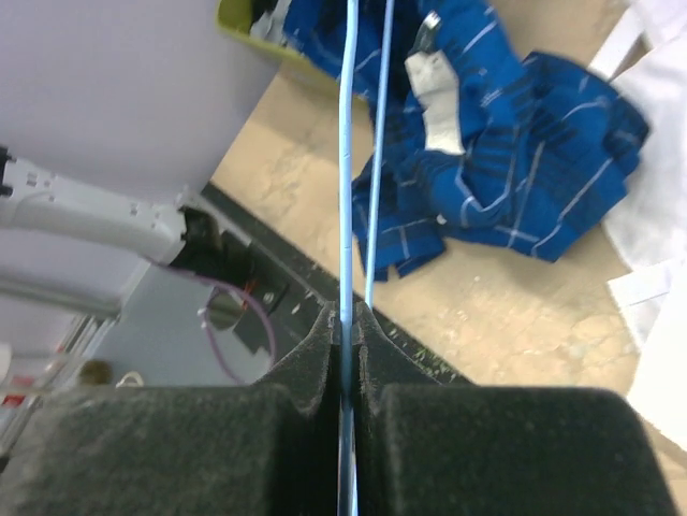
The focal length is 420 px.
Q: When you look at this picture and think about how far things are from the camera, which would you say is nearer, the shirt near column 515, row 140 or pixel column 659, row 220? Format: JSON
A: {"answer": "shirt near column 515, row 140"}
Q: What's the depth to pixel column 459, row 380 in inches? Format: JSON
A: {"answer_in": 18}
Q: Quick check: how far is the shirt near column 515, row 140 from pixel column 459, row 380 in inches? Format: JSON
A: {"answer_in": 11}
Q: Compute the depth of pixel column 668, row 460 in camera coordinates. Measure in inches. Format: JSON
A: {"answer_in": 14}
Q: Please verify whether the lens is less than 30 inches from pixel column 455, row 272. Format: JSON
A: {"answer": true}
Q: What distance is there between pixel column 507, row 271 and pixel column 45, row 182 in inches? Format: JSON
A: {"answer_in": 20}
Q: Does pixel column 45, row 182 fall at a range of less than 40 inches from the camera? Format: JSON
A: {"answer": true}
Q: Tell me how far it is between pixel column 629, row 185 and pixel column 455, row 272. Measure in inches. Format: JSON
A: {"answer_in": 8}
